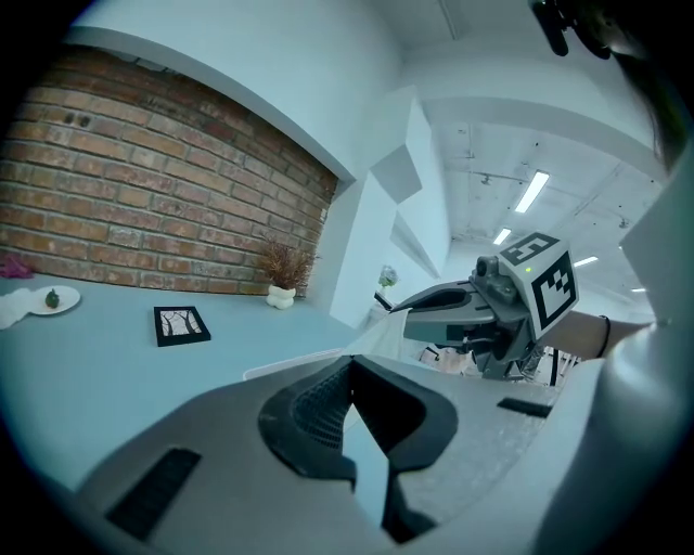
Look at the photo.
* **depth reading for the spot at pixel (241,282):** 591mm
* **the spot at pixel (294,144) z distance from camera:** 587mm
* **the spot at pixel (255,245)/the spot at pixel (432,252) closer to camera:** the spot at pixel (255,245)
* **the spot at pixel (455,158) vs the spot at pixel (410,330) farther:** the spot at pixel (455,158)
